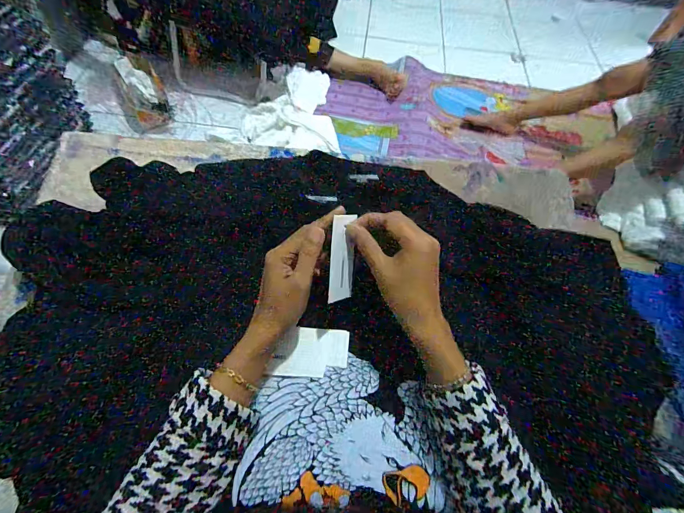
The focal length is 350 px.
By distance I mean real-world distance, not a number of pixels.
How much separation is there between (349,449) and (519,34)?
1654 mm

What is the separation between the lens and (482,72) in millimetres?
1341

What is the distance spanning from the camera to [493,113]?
3.842 feet

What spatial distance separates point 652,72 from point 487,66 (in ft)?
1.965

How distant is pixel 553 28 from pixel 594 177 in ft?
2.743

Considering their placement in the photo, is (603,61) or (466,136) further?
(603,61)

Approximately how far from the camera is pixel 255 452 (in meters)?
0.351

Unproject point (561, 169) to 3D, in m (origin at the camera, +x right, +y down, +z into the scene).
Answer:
(0.616, -0.244, 0.973)

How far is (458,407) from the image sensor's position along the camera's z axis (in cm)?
30.8

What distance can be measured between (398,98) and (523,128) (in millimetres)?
410

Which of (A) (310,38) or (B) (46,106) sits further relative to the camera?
(A) (310,38)

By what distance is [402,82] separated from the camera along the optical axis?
113.7cm

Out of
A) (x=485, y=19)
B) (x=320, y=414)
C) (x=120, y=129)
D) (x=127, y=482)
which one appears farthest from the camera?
(x=485, y=19)

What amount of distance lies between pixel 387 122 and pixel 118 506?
1.078 metres

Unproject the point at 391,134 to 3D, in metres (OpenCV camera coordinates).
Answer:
(0.151, -0.376, 1.068)

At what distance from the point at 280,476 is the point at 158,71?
1.183 metres

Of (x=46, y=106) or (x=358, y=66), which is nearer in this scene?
(x=46, y=106)

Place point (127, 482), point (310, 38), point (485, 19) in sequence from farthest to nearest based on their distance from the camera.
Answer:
point (485, 19) > point (310, 38) > point (127, 482)

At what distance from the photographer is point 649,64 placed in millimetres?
868

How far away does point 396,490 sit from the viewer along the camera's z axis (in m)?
0.349

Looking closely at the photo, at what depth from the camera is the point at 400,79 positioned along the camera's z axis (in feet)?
3.707

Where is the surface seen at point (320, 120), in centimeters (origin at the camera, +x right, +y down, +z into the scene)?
(-6.4, -40.3, 103.1)

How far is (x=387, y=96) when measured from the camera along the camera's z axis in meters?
1.156
